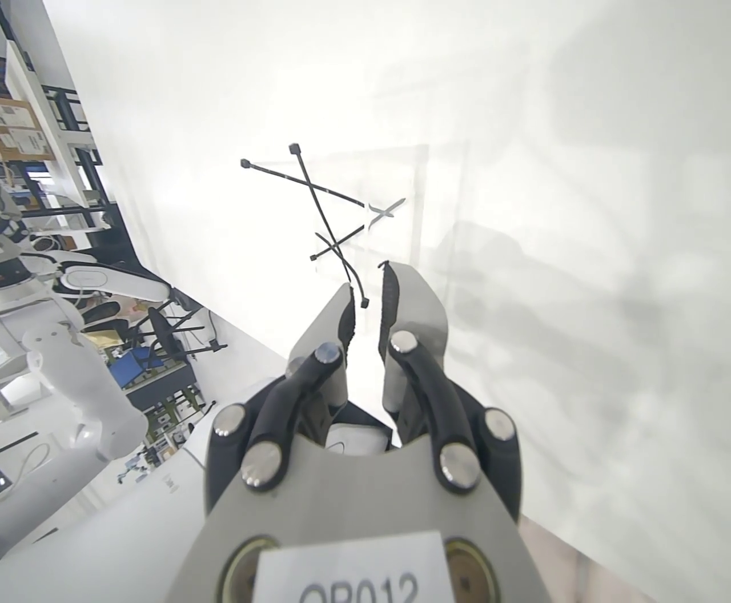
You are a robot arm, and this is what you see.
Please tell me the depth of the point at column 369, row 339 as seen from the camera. About 20.9 cm from the camera.
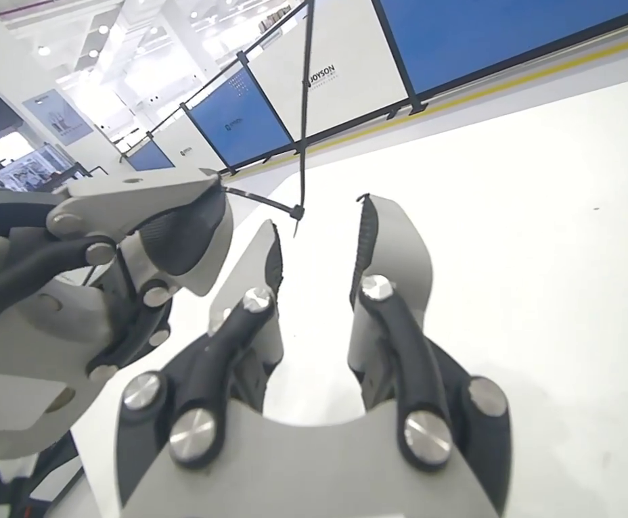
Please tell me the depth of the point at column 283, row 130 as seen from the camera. About 318.9 cm from the camera.
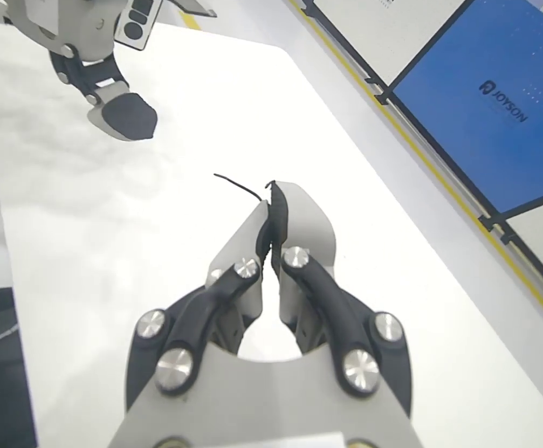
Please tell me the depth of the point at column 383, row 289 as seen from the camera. About 38.9 cm from the camera.
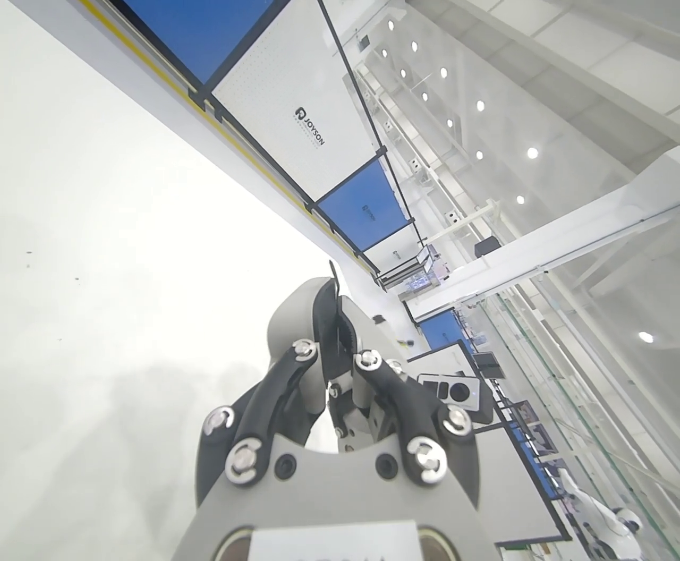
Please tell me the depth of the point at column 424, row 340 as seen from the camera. About 365.4 cm from the camera.
